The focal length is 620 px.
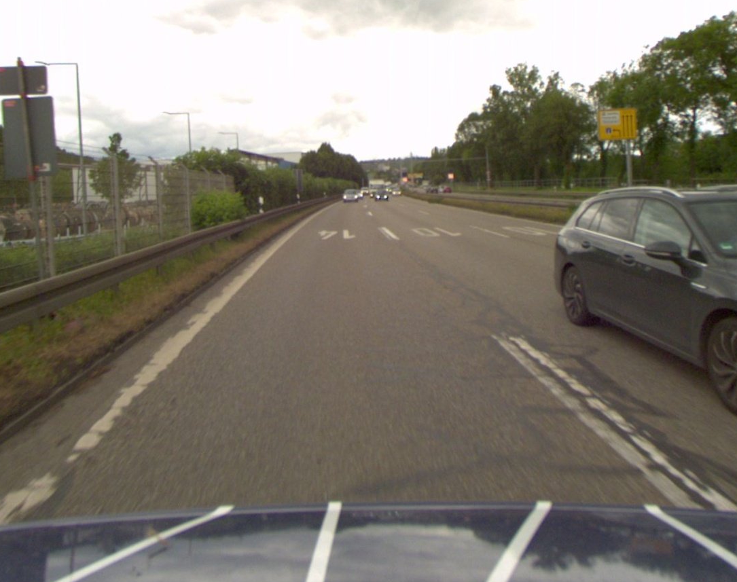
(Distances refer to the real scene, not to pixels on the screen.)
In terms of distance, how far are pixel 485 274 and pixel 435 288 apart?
6.05ft

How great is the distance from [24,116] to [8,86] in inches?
15.2

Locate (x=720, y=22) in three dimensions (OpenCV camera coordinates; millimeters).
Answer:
(26040, -19986, 44827)

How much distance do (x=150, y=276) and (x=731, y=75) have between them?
171ft

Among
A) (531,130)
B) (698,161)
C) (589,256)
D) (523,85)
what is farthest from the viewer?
(523,85)

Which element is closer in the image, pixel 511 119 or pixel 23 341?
pixel 23 341

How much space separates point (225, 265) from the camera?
12157mm

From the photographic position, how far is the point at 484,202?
41599 millimetres

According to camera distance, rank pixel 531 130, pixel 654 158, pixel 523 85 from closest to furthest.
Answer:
1. pixel 654 158
2. pixel 531 130
3. pixel 523 85

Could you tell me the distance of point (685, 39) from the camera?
48261 millimetres

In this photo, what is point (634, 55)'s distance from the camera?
61051 mm

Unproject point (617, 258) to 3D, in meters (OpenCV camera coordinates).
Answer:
(2.26, -0.32, 5.81)

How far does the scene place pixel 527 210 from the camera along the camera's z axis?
30.1 metres

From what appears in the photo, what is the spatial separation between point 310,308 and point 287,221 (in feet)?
59.8

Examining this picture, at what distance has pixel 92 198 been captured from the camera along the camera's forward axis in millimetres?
9317

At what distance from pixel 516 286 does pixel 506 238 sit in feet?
28.0

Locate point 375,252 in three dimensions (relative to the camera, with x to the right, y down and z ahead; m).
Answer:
(0.14, -0.99, 15.29)

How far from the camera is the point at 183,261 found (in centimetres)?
1049

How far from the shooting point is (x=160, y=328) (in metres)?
7.26

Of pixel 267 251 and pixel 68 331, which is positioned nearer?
pixel 68 331

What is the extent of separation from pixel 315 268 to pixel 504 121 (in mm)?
70376

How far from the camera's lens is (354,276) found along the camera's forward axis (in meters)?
11.4

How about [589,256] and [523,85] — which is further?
[523,85]
